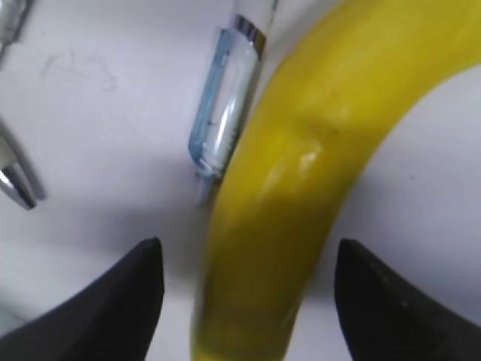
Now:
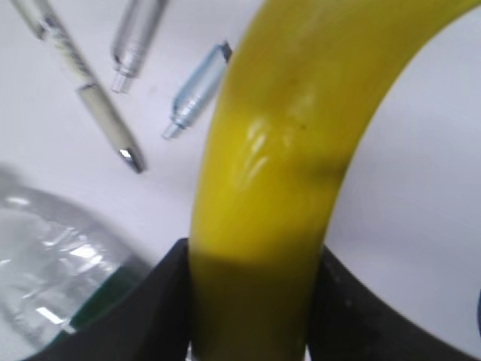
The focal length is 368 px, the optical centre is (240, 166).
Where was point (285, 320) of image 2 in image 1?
moved
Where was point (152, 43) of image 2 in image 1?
out of view
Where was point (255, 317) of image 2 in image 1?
moved
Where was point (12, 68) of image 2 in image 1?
out of view
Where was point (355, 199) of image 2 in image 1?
[382, 226]
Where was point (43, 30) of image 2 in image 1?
out of view
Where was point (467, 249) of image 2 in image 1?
out of view
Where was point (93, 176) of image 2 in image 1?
out of view
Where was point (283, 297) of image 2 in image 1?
moved
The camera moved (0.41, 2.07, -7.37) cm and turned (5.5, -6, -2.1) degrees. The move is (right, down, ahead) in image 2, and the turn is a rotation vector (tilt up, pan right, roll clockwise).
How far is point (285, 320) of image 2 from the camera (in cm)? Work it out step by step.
Match in image 1: it moved, so can't triangulate
Depth by eye ≈ 9.0 cm
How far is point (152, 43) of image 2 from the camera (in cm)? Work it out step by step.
Match in image 1: out of view, so can't triangulate
Depth by eye ≈ 19.9 cm
